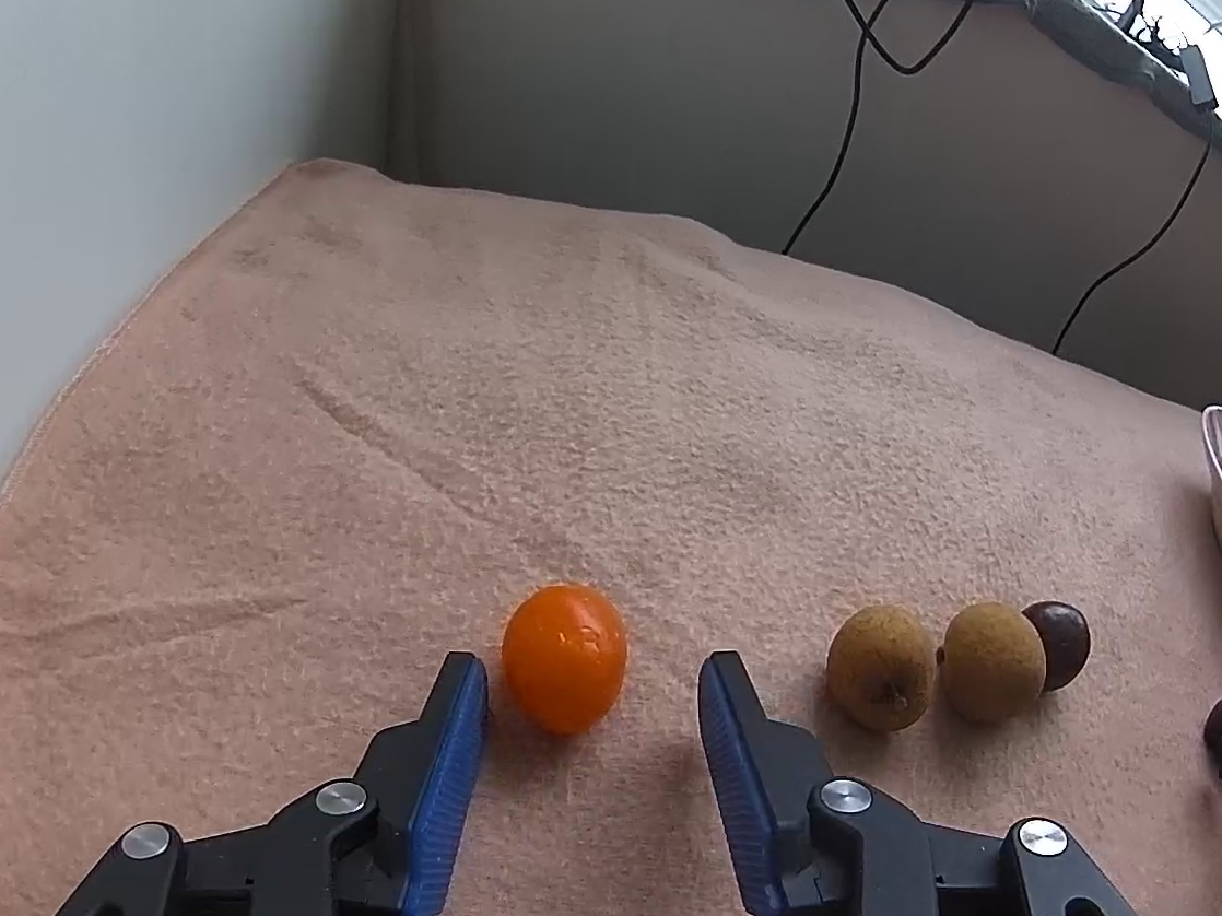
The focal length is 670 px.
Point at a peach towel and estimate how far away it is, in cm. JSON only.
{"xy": [498, 384], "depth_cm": 18.4}
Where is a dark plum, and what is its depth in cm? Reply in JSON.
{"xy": [1058, 643], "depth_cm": 14.1}
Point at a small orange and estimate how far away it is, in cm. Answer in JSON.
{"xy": [564, 657], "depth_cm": 11.5}
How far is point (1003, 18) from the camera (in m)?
0.267
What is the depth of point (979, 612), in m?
0.141
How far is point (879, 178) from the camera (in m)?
0.357
